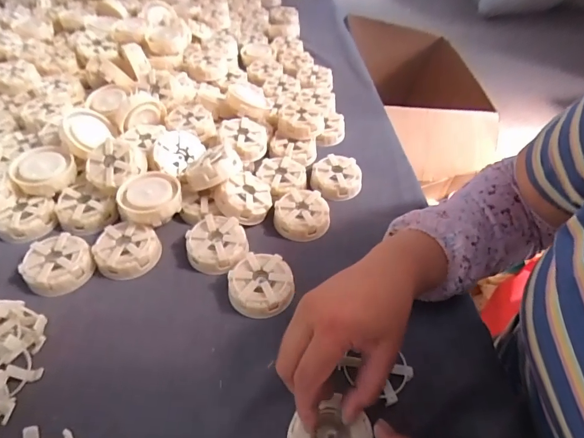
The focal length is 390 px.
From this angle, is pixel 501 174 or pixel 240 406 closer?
pixel 240 406

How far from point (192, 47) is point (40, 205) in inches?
17.37

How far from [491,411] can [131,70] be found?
645 millimetres

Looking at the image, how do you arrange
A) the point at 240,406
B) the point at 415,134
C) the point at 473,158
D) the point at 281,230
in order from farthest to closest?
the point at 473,158, the point at 415,134, the point at 281,230, the point at 240,406

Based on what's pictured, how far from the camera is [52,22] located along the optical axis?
79.0 centimetres

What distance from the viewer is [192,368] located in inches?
14.38

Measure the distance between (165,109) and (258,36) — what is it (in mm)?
367

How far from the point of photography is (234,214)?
45.2 centimetres

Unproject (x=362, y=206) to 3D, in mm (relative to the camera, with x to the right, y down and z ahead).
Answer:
(92, -16, 507)

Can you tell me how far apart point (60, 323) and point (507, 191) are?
0.466 metres

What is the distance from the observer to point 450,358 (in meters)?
0.365

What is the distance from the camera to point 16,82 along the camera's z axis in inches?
24.62

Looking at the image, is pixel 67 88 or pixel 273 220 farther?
pixel 67 88

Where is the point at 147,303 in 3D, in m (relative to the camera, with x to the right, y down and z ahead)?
(-0.150, 0.088, 0.413)

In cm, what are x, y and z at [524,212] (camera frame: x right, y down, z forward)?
(23.5, -0.7, 39.1)

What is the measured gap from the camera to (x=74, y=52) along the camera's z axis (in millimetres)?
684

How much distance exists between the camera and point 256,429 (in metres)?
0.327

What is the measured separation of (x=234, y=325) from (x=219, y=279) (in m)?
0.058

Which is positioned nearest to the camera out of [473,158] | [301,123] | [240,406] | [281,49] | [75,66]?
[240,406]

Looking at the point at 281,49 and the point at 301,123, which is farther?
the point at 281,49

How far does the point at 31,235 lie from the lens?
0.457m

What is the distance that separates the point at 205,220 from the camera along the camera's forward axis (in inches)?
17.73

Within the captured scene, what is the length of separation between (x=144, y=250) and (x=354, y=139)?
33.9 centimetres
